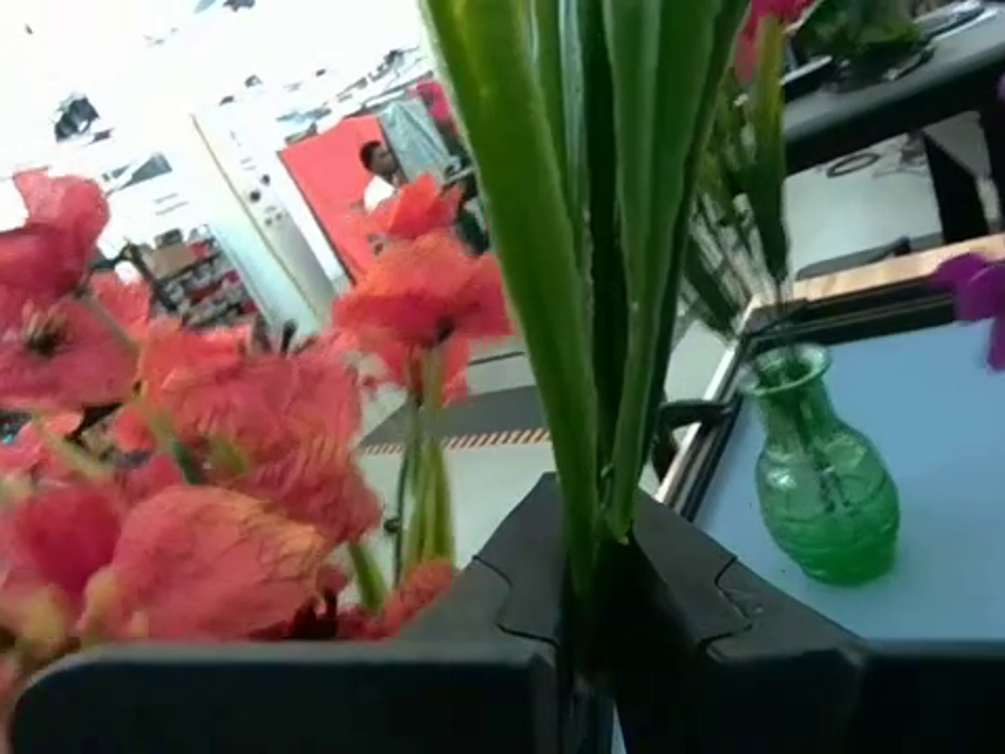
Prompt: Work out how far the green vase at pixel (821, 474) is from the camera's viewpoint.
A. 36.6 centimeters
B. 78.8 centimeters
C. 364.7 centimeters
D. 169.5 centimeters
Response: A.

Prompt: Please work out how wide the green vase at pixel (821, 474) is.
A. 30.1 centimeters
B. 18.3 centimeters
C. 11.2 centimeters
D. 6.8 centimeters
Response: D.

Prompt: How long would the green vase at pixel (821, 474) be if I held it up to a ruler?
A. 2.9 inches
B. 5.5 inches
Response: B.

